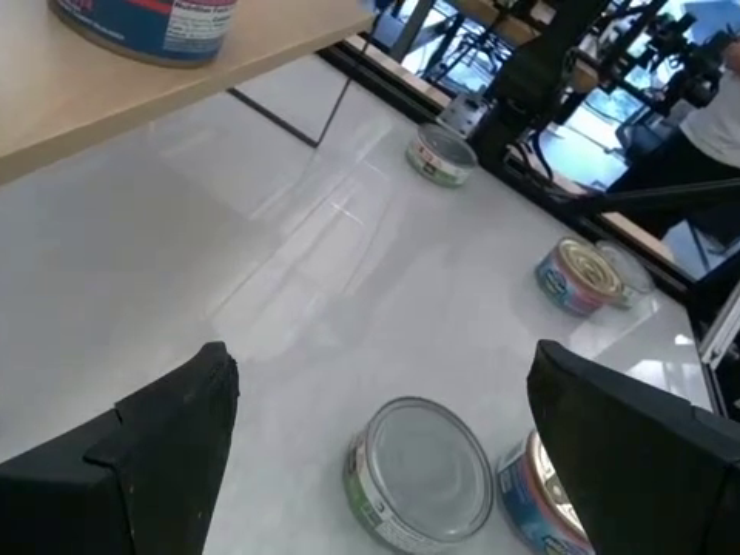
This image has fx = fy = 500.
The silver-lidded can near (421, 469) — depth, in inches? ~11.5 in
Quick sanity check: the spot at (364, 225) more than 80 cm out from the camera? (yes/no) no
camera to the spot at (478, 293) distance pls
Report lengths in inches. ~20.1 in
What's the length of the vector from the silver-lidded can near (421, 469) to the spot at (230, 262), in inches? ~8.0 in
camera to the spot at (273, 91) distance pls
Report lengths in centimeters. ~59.5 cm
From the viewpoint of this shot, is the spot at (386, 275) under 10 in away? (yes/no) no
